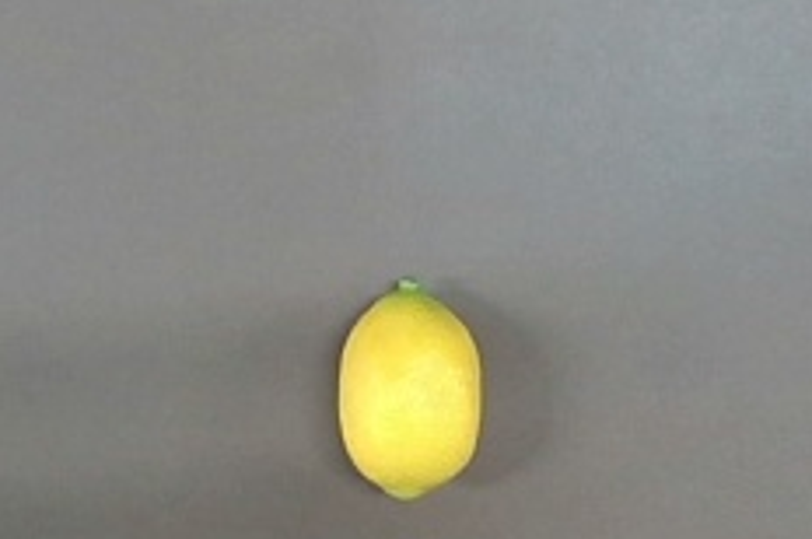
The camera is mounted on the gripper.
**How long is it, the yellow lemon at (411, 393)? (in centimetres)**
9.2 cm

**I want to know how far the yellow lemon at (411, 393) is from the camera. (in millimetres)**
555 mm

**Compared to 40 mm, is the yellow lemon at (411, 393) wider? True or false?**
True

